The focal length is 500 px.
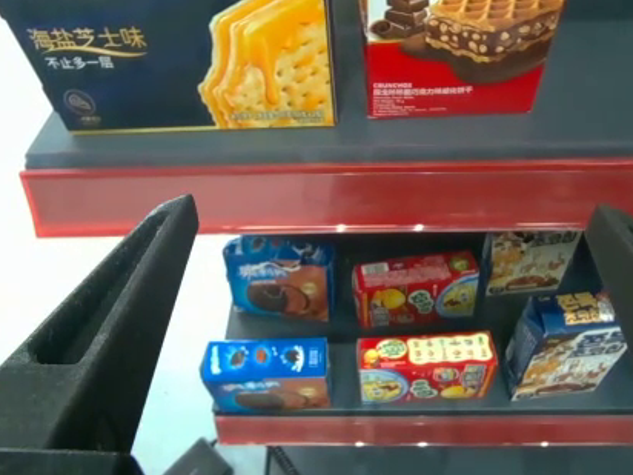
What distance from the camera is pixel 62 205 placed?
27.9cm

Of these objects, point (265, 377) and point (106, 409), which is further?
point (265, 377)

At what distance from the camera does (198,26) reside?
23.3 centimetres

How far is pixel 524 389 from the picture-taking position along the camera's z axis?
1.708 ft

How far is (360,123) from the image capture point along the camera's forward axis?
0.266 m

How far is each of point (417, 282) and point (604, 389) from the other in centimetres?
23.5

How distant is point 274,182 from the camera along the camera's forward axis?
0.257 m

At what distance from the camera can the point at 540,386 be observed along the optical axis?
51.6 centimetres

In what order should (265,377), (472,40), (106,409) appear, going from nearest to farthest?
(106,409)
(472,40)
(265,377)

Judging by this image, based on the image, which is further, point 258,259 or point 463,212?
point 258,259

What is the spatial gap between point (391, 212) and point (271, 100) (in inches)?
3.28

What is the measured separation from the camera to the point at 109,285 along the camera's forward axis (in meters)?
0.099

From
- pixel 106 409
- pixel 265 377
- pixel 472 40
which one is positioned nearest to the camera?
pixel 106 409

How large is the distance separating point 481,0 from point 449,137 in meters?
0.066

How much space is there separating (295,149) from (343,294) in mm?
412

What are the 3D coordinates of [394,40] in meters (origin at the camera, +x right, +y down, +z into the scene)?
(0.037, -0.092, 0.235)

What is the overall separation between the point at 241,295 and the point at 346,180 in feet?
1.330

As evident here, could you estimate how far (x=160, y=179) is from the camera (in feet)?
0.871

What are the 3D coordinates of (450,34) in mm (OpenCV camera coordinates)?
(63, -95, 232)

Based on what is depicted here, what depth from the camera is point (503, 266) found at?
1.840 feet

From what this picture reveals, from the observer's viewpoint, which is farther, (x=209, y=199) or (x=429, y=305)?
(x=429, y=305)

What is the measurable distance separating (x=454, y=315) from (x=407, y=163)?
390mm

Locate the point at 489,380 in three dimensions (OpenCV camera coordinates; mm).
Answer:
(188, 155, 531)
